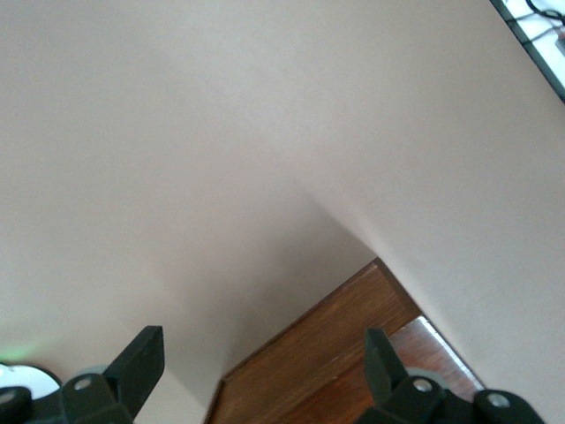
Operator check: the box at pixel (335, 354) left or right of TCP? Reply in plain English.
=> For alignment with the box at pixel (335, 354), the direction of travel is right.
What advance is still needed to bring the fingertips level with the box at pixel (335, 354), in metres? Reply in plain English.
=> Counting only the direction the gripper points, the box at pixel (335, 354) is ahead of the jaw tips by 0.220m.
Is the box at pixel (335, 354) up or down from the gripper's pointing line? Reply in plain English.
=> In the gripper frame, the vertical direction toward the box at pixel (335, 354) is down.
